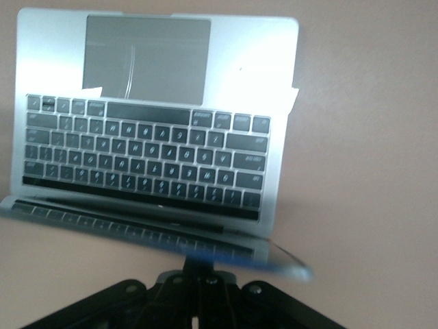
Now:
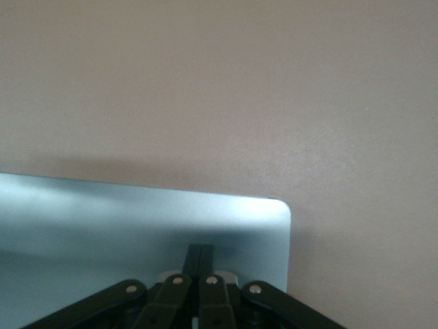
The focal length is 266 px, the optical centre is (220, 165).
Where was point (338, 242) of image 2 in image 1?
[332, 51]
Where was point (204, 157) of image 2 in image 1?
out of view
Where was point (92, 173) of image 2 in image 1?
[150, 9]
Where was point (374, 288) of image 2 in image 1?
[354, 81]
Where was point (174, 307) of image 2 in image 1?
on the gripper
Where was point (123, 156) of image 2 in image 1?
out of view
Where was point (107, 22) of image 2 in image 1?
out of view
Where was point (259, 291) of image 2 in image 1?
on the gripper
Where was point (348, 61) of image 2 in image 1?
out of view
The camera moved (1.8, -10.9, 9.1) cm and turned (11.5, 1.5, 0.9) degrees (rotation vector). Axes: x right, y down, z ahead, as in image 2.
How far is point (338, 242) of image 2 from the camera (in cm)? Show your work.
Match in image 1: (332, 51)
Lens distortion: small
Without the rotation = (332, 51) rotated by (-11.5, -1.5, -0.9) degrees = (316, 109)
Shift in y = 109 - 242 = -133 px
Pixels from centre = 109 - 165 = -56 px
Depth = (focal length * move down - pixels from centre * move ahead) / shift = (266 * (-10.9) - (-56) * 9.1) / (-133) = (-2899.4 - (-509.6)) / (-133) = -2389.8 / (-133) = 18.0 cm
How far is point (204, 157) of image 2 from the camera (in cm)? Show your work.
Match in image 1: out of view, so can't triangulate
Depth ≈ 19.8 cm
